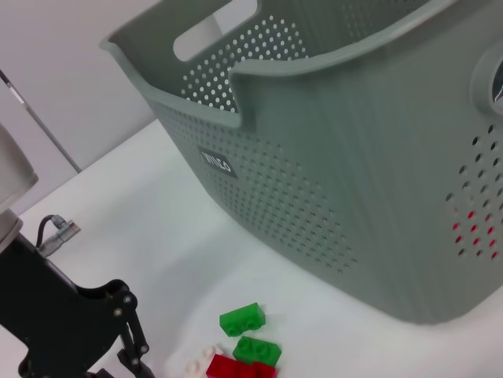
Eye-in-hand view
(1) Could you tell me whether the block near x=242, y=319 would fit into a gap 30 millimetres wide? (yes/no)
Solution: yes
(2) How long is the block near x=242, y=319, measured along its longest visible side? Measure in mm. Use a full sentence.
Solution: The estimate for the length of the block near x=242, y=319 is 34 millimetres.
